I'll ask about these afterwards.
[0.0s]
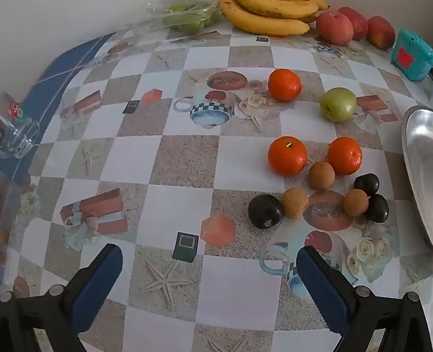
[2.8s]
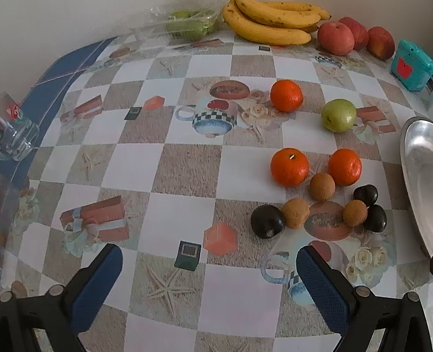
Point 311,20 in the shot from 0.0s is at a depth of 303 millimeters.
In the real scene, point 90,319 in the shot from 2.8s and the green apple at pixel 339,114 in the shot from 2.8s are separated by 265 millimeters, point to point.
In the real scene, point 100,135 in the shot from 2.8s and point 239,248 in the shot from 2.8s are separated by 232 millimeters, point to point.
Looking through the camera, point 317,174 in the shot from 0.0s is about 172 millimeters away.
